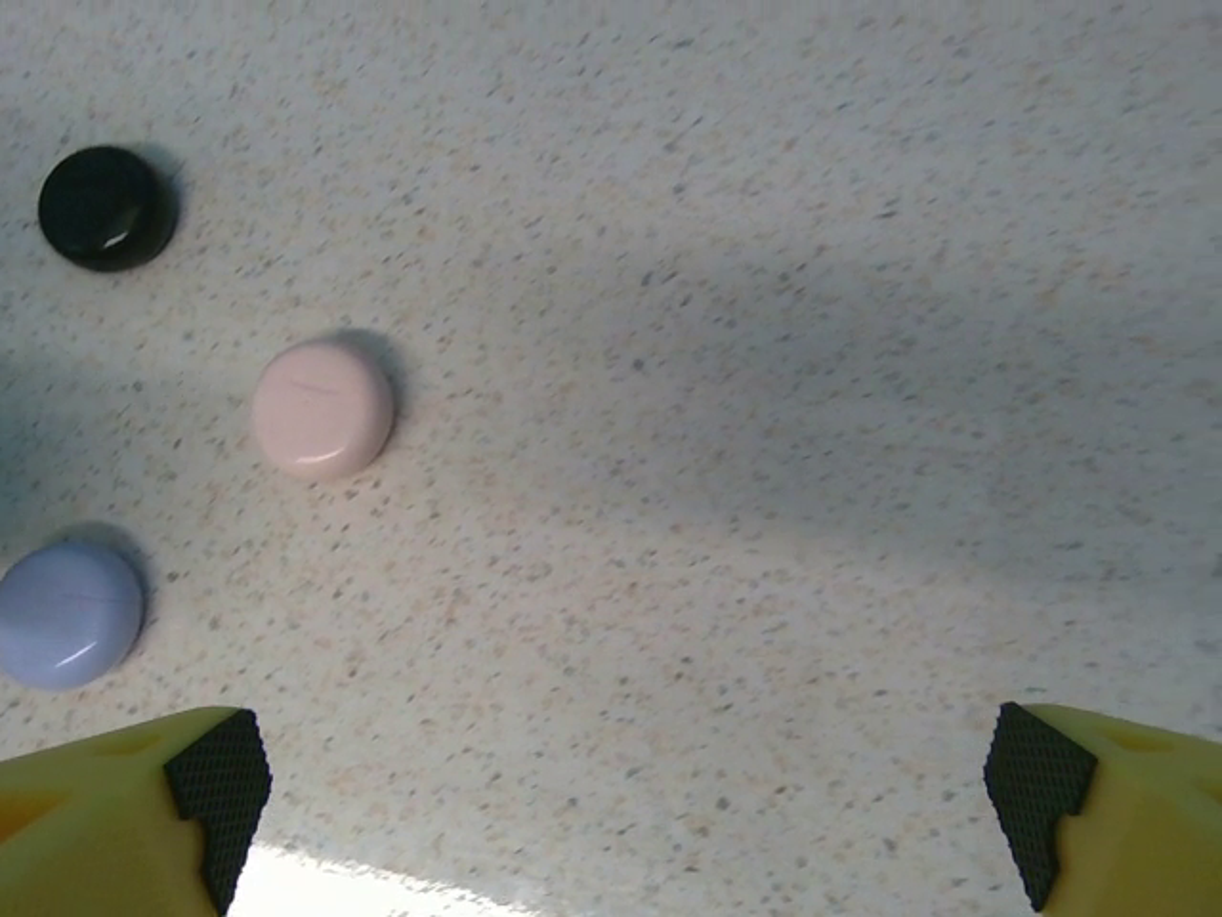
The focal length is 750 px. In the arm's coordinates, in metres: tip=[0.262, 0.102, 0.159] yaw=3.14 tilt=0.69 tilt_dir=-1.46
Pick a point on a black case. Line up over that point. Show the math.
Black case: at (107, 209)
Where the gripper would land: (669, 681)
Offset right in the image ~ -0.202 m
Offset up in the image ~ 0.172 m
Image right, in the arm's axes = (cos(yaw), sin(yaw)) = (cos(3.14), sin(3.14)) = (-1.000, 0.002)
Image up, in the arm's axes = (-sin(yaw), cos(yaw)) = (-0.002, -1.000)
Move = offset right * image right + offset up * image up = -0.202 * (-1.000, 0.002) + 0.172 * (-0.002, -1.000) = (0.202, -0.172) m
New position = tip + move = (0.262, 0.102) + (0.202, -0.172) = (0.464, -0.070) m
Length of the move = sqrt(0.202**2 + (-0.172)**2) = 0.265 m
Lined up already (within 0.02 m)? 0.265 >= 0.02, so no
